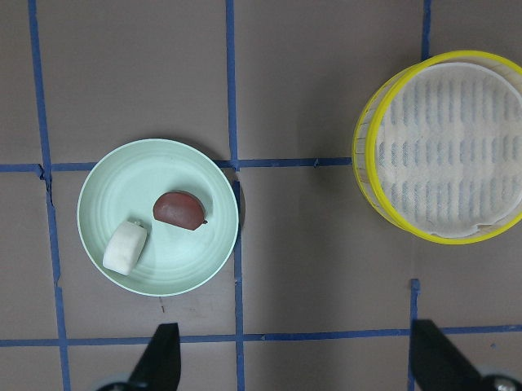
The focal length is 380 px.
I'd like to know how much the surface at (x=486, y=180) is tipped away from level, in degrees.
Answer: 1 degree
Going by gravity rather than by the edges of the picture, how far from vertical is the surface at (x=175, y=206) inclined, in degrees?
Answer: 80 degrees
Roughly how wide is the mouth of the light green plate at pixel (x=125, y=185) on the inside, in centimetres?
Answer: 19.0 centimeters
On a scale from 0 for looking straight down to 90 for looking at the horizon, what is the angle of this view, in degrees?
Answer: 7 degrees
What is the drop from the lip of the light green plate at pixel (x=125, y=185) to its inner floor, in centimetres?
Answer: 2.3 centimeters
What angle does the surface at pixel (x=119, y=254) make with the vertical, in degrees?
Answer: 82 degrees
